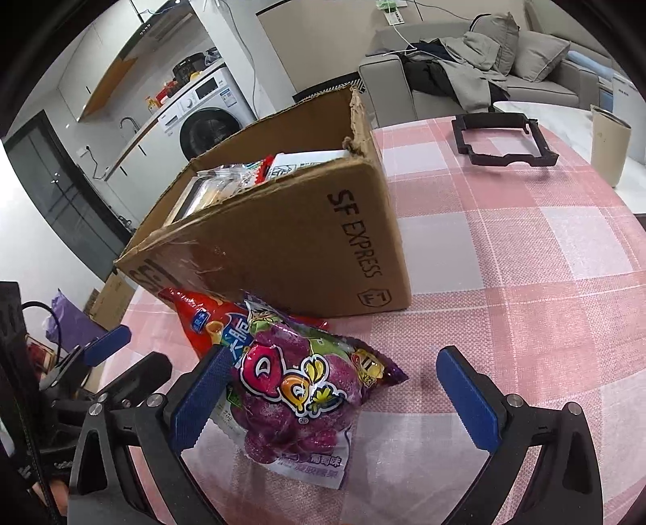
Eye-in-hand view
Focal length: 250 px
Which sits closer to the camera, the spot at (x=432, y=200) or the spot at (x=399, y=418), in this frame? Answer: the spot at (x=399, y=418)
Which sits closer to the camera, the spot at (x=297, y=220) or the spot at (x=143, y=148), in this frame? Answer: the spot at (x=297, y=220)
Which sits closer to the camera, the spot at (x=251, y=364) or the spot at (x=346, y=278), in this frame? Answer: the spot at (x=251, y=364)
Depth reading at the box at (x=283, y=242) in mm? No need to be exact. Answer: 102 mm
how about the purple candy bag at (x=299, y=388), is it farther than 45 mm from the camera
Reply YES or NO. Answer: YES
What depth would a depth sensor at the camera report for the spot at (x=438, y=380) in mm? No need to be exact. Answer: 111 mm
